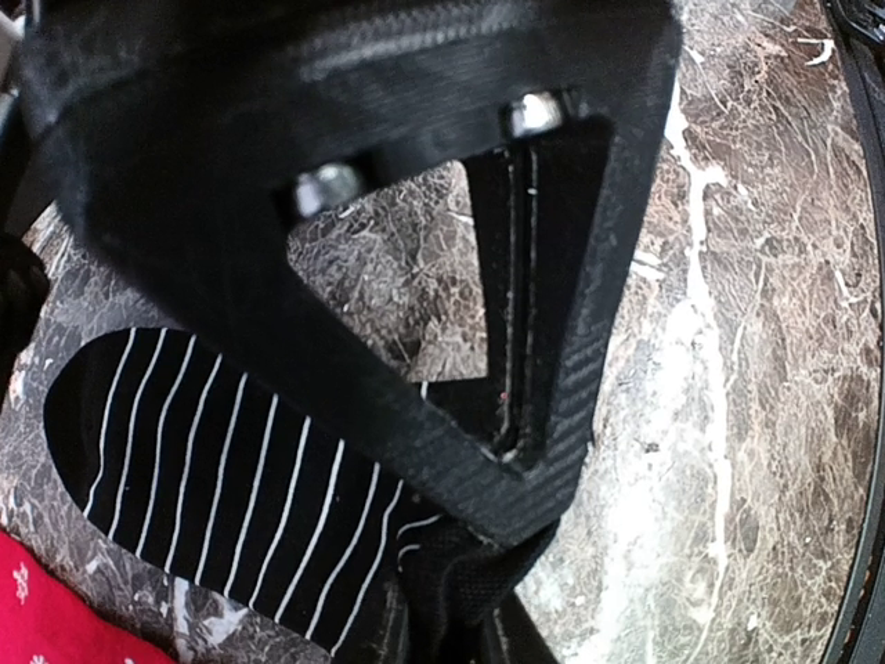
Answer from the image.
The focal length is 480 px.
I need to line up with the red sock at pixel [57, 612]. How far sideways?
(A) 13.6 cm to the left (B) 13.6 cm to the right
(A)
So is the black striped sock at pixel [201, 473] left of the fingers, or right of them?
(A) right (B) left
(B)
How far does the hand have to reach forward to get level with the black striped sock at pixel [201, 473]?
(A) 2.4 cm (B) 6.2 cm (C) 3.9 cm (D) 10.0 cm
(C)
For the red sock at pixel [57, 612], give the up-or-down offset from the gripper's boresight in the wrist image.
(A) 5.3 cm up (B) 5.3 cm down
(B)
